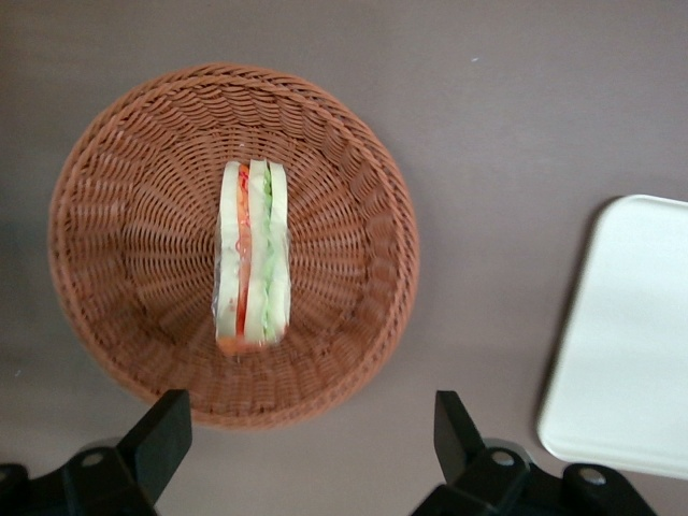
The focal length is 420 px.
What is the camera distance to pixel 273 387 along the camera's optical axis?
367 mm

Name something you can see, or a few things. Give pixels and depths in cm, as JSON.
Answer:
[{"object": "basket", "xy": [129, 215], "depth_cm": 36.6}, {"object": "sandwich", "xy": [255, 256], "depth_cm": 29.7}]

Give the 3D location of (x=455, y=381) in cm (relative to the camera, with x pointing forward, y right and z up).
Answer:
(40.4, 10.5, -11.4)

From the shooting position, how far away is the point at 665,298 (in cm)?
38.8

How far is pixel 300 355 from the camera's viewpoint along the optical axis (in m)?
0.38

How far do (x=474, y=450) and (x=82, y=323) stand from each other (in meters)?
0.34

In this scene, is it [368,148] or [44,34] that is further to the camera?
[44,34]

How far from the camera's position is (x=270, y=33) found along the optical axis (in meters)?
0.35

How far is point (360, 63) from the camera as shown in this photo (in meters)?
0.35

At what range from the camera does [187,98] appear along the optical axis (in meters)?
0.31

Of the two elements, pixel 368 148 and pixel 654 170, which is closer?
pixel 368 148

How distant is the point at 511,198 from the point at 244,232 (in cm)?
23.6

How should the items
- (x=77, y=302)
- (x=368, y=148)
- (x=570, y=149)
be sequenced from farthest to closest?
(x=570, y=149), (x=77, y=302), (x=368, y=148)

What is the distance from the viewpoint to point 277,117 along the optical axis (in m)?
0.33

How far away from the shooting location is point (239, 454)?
416 millimetres

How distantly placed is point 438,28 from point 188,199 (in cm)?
25.6

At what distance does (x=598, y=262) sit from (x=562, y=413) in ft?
0.50

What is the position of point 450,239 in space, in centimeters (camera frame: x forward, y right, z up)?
(38.0, 9.5, 2.2)
